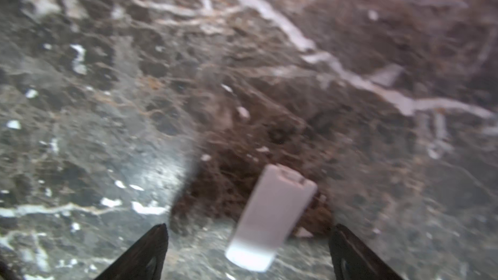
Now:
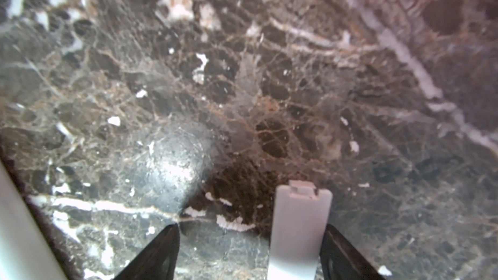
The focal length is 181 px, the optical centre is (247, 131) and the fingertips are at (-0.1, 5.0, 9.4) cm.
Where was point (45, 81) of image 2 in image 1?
out of view
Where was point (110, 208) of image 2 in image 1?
[32, 211]
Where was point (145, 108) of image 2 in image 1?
[38, 107]
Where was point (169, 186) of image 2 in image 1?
[81, 181]
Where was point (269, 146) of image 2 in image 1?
[162, 125]
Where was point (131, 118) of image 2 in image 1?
[28, 119]
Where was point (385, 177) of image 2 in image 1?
[281, 138]
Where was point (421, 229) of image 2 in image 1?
[329, 185]
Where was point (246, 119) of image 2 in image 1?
[134, 102]
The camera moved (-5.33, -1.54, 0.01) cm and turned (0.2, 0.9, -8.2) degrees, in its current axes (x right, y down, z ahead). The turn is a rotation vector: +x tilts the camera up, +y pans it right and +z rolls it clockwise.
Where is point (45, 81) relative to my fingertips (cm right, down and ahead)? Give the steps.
In image 1: out of view, so can't triangulate
Estimated depth ≈ 8.9 cm
Right of the camera = (x - centre x) × depth / focal length = (45 - 247) × 8.9 / 181 = -9.9 cm
Down from the camera = (y - centre y) × depth / focal length = (81 - 131) × 8.9 / 181 = -2.5 cm
Offset = (right, down, depth) - fingertips = (-9.9, -2.5, 8.9) - (-0.1, 5.0, 9.4) = (-9.8, -7.5, -0.5) cm
Between the fingers? no
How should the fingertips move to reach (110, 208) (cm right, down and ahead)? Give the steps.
In image 1: (32, 211)
Lens distortion: small
Without the rotation = (32, 211) rotated by (-0.2, -0.9, 8.2) degrees = (15, 181)
Shift in x = 15 - 110 = -95 px
Pixels from centre = 15 - 247 = -232 px
Depth = (focal length × move right - pixels from centre × move ahead) / shift = (181 × (-5.33) - (-232) × 0.01) / (-95) = (-964.73 - (-2.32)) / (-95) = -962.41 / (-95) = 10.1 cm
Right of the camera ≈ -7.7 cm
Down from the camera ≈ 4.0 cm
Offset = (right, down, depth) - fingertips = (-7.7, 4.0, 10.1) - (-0.1, 5.0, 9.4) = (-7.6, -1.0, 0.7) cm
Between the fingers? no
